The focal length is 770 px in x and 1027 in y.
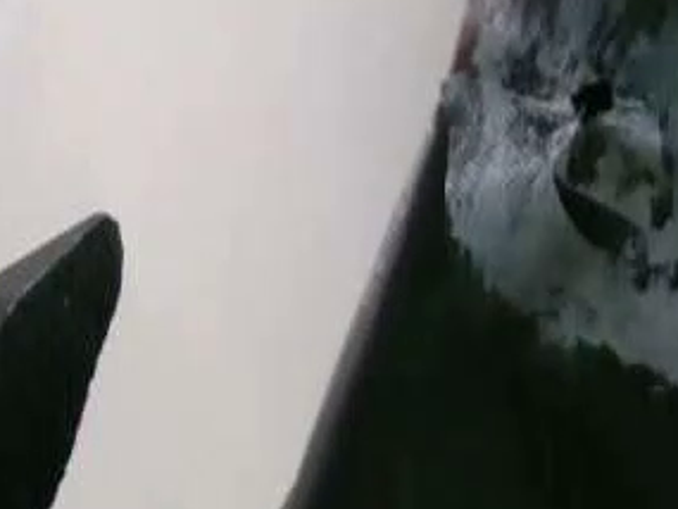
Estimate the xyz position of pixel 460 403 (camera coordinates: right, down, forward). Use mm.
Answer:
(26, 23, 163)

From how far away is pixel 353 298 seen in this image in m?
0.257

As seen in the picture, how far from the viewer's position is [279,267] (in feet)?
0.923

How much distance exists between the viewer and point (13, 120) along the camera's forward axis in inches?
16.28

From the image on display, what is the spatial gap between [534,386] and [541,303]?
0.080 ft

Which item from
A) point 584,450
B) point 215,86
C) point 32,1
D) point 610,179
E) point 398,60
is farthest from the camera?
point 32,1

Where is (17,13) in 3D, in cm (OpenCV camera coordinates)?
(-15.5, -8.7, 37.4)

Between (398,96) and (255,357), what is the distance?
0.121 m

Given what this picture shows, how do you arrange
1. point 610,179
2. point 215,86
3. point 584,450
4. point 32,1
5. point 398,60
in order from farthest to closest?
point 32,1 → point 215,86 → point 398,60 → point 584,450 → point 610,179

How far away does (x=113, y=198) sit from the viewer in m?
0.358

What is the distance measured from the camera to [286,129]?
10.11 inches

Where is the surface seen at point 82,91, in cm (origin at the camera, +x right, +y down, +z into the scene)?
(-11.6, -5.5, 35.1)

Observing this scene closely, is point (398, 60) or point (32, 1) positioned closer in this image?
point (398, 60)

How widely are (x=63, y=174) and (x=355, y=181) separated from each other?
206mm

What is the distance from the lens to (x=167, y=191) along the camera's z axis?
322mm

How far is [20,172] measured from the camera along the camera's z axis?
1.393ft

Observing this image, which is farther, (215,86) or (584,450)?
(215,86)

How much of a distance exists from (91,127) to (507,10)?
262 millimetres

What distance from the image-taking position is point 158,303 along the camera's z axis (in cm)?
35.4

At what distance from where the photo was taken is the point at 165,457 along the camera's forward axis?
1.295ft

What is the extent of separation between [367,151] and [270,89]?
4.3cm

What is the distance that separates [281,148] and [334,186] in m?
0.025

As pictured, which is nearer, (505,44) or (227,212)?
(505,44)
